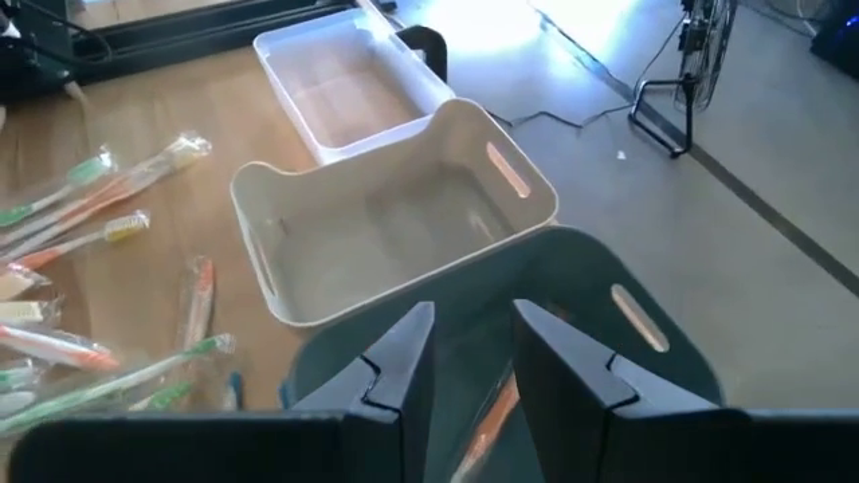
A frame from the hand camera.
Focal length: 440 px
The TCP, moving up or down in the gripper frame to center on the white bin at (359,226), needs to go 6 cm down.
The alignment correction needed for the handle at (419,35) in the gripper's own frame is 3 cm to the left and 10 cm up.
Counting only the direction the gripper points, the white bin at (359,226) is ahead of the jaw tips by 25 cm.
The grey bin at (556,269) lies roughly 20 cm from the fingertips.
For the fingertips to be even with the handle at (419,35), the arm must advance 43 cm.
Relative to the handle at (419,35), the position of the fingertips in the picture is lower.
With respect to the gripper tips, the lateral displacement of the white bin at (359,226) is 8 cm to the left.
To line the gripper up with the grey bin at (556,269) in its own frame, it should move 7 cm to the right and 7 cm down.
